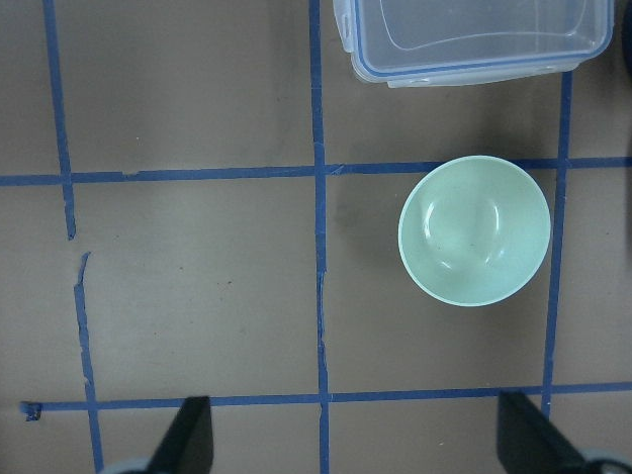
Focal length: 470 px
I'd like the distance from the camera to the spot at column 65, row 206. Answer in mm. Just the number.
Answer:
459
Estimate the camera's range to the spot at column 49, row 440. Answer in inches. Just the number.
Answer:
19.7
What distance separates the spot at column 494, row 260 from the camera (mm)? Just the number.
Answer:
460
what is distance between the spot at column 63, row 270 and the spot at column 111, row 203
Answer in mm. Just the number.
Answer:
86
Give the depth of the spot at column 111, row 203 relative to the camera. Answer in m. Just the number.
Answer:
0.459
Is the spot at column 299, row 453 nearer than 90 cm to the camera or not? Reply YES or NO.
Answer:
YES
